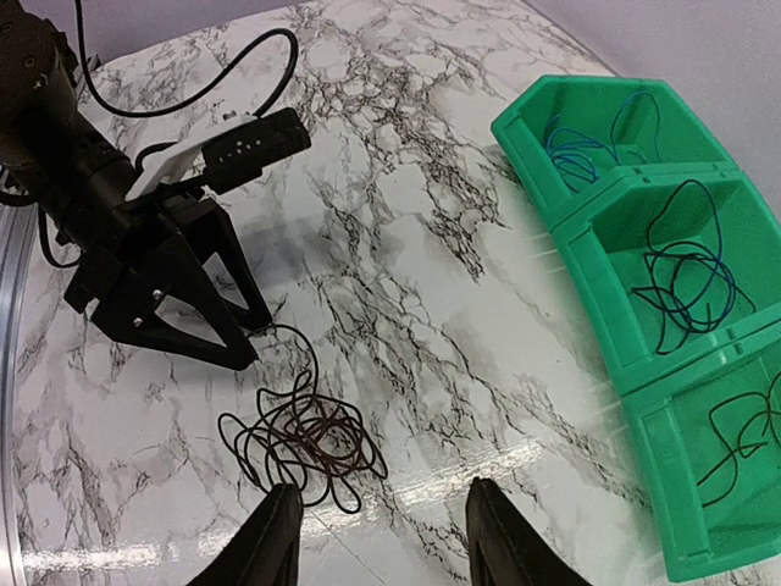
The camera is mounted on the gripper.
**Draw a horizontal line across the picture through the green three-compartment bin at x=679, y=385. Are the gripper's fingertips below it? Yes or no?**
yes

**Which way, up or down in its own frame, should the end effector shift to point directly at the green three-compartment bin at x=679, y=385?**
down

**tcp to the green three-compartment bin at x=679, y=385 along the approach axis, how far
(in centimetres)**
8.3

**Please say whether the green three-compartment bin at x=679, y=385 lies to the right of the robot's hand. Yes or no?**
yes

